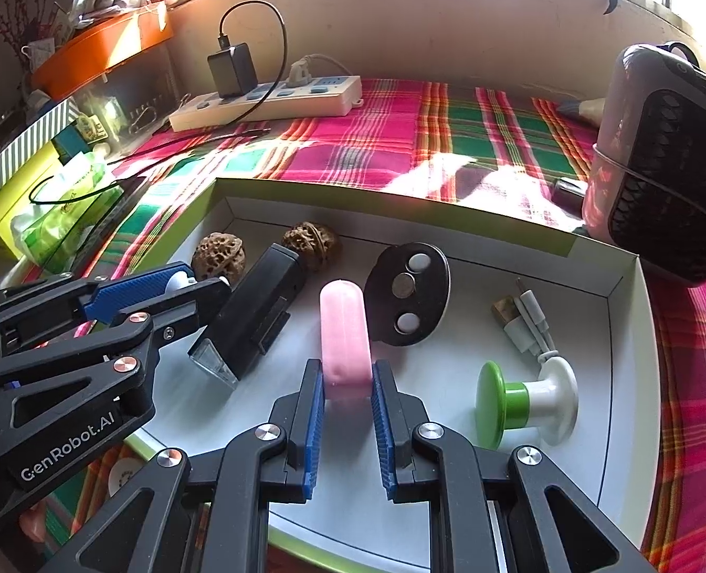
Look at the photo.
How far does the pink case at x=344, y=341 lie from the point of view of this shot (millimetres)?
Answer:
~117 mm
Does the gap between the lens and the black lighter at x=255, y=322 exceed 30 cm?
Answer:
no
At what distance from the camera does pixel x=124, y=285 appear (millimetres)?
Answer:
~116 mm
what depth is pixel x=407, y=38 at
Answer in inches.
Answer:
~13.4 in
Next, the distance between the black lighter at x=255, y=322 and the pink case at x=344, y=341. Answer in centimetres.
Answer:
~3.9 cm
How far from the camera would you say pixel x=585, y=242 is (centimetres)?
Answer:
~11.9 cm
